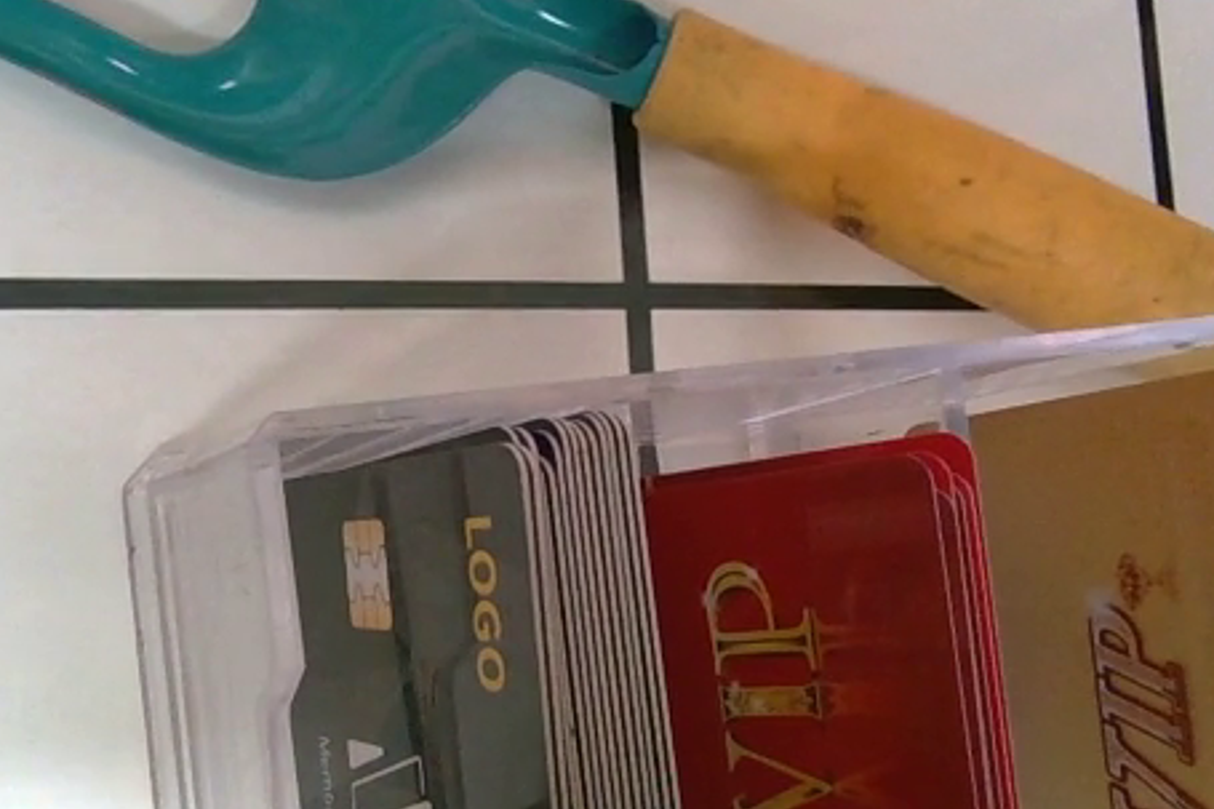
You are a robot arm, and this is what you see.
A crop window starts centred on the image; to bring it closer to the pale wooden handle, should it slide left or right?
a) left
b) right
b
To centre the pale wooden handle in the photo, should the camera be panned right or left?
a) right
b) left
a
